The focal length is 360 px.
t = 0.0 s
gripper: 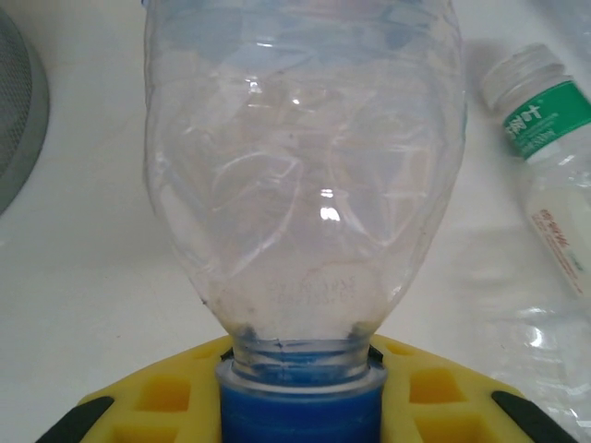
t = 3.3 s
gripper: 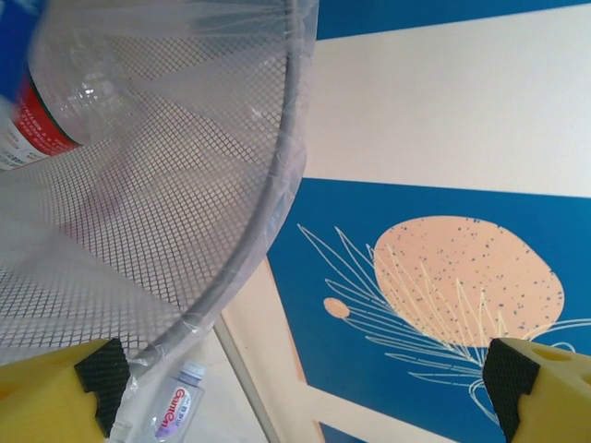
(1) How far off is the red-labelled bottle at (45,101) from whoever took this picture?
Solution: 7.4 in
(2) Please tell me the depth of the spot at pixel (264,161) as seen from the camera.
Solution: 7.6 in
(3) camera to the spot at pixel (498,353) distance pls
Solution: 3.4 in
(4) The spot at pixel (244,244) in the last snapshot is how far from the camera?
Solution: 7.0 in
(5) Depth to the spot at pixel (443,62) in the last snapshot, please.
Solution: 9.7 in
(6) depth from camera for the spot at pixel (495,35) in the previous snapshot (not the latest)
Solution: 10.0 in
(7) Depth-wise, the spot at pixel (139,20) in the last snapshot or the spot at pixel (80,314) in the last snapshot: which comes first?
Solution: the spot at pixel (80,314) in the last snapshot
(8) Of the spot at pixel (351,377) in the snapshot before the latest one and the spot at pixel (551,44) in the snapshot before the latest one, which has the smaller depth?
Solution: the spot at pixel (351,377) in the snapshot before the latest one
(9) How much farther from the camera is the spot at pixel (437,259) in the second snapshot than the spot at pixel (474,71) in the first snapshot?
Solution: 3.8 in
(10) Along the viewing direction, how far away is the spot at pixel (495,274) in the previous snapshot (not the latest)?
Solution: 8.4 in
